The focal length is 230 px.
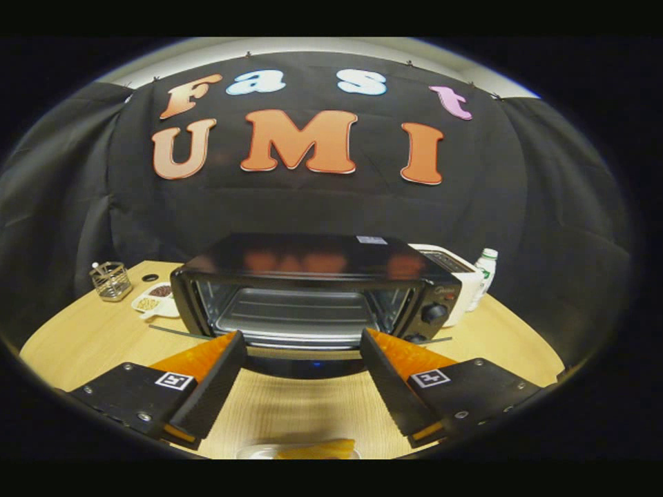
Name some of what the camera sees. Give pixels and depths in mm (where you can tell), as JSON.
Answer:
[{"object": "white appliance", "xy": [455, 269], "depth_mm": 386}, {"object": "clear plate", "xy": [260, 452]}, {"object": "black toaster oven", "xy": [311, 276], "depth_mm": 228}, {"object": "thin rod", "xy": [175, 332]}, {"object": "wire rack", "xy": [291, 314]}, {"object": "wire holder", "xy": [110, 280]}]

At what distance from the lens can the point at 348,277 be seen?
0.234 m

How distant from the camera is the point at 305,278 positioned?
0.223 meters

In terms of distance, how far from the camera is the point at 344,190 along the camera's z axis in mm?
759

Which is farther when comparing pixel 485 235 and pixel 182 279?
pixel 485 235

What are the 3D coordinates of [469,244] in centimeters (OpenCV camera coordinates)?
(58.9, -2.8, 82.7)

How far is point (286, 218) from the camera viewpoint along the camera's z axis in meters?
0.784

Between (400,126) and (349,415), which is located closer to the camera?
(349,415)

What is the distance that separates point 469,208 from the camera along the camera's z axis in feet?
2.560

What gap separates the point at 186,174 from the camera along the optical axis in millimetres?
701

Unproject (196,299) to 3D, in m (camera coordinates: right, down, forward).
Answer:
(-0.165, 0.071, 0.236)

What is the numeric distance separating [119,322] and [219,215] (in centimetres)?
57.9

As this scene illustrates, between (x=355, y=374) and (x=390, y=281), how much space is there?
0.173 meters

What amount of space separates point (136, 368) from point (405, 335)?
0.281 metres

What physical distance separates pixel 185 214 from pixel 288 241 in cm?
65.9

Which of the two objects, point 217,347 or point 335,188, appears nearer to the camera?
point 217,347

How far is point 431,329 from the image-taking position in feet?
0.833

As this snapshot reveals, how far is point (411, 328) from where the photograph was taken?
0.839 feet
